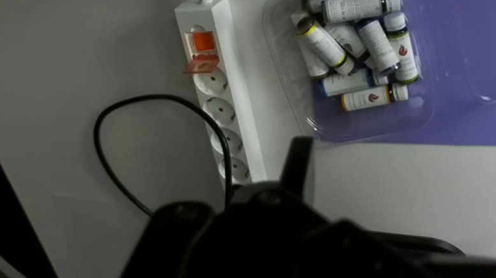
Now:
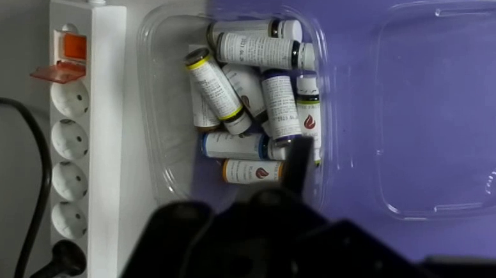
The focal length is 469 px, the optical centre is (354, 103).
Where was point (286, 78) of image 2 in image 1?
[376, 22]
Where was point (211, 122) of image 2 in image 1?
[324, 70]
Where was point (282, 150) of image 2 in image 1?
[385, 78]
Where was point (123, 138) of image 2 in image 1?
[251, 100]
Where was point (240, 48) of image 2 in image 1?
[341, 10]
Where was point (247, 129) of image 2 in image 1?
[352, 68]
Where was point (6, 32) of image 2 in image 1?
[132, 43]
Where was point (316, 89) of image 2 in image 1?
[403, 24]
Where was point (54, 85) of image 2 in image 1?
[195, 75]
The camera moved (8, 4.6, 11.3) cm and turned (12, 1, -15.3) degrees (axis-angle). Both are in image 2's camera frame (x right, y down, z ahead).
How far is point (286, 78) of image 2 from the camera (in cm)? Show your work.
Same point in image 1: (376, 22)
Lens distortion: small
With the camera's turn undone = (376, 22) rotated by (-12, -1, 15.3) degrees = (375, 127)
Shift in x = 375 − 286 = 89 px
Pixels from centre = 375 − 354 = 21 px
Depth = (focal length × move right − pixels from centre × move ahead) / shift = (469 × 8 − 21 × 11.3) / 89 = (3752 − 237.3) / 89 = 3514.7 / 89 = 39.5 cm
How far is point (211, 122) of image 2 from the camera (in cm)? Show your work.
Same point in image 1: (324, 70)
Lens distortion: small
With the camera's turn undone = (324, 70) rotated by (-12, -1, 15.3) degrees = (312, 160)
Shift in x = 312 − 211 = 101 px
Pixels from centre = 312 − 354 = -42 px
Depth = (focal length × move right − pixels from centre × move ahead) / shift = (469 × 8 − (-42) × 11.3) / 101 = (3752 − (-474.6)) / 101 = 4226.6 / 101 = 41.8 cm
